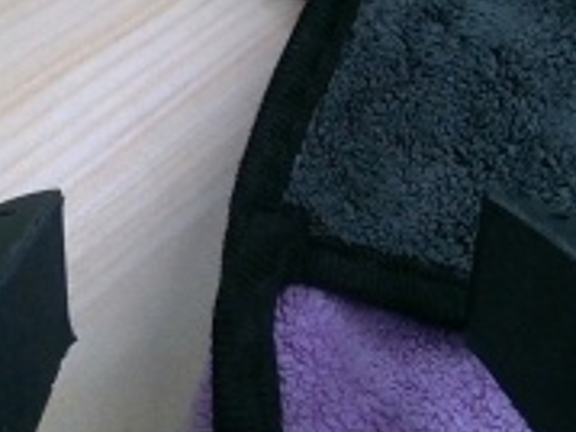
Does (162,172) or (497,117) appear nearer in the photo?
(497,117)

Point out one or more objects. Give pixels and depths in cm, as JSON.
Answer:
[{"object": "cloth", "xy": [558, 130], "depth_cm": 14.2}]

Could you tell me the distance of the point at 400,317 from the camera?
4.70 inches

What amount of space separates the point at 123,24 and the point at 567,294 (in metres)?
0.15

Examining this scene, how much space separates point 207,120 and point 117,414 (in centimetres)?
7.6

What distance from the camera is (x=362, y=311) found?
0.13 meters

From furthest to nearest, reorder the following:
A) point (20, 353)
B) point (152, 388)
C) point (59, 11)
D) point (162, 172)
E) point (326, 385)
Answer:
1. point (59, 11)
2. point (162, 172)
3. point (152, 388)
4. point (326, 385)
5. point (20, 353)

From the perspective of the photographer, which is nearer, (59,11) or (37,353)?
(37,353)

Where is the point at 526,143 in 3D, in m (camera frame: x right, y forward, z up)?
(0.045, 0.138, 0.014)

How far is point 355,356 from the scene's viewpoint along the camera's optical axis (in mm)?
125

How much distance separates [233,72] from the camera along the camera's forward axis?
0.612ft

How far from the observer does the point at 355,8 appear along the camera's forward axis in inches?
5.70

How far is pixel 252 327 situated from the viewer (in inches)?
4.04

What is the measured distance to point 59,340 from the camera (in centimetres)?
9.4

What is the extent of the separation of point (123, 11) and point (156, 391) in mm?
108

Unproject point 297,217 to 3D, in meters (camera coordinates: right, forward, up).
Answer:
(0.001, 0.124, 0.000)

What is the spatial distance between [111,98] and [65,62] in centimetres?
1.7

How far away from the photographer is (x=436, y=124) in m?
0.14
